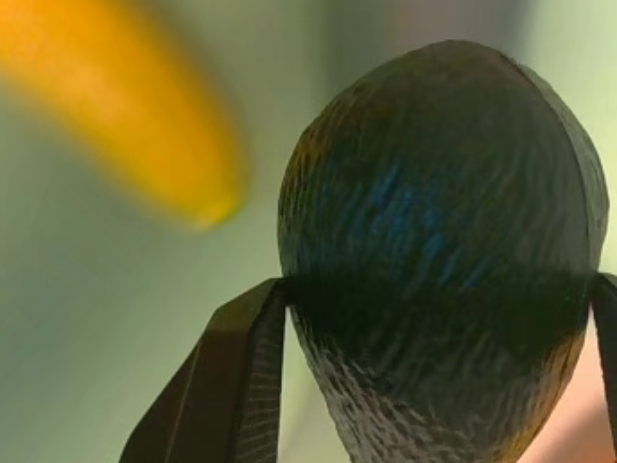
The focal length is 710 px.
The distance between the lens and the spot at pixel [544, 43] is 20 cm.
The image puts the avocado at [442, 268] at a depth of 11 cm.
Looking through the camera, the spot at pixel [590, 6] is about 20 cm away.
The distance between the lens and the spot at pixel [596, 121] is 20 cm.
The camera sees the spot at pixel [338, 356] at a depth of 13 cm.
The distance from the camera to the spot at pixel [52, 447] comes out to 20 cm.
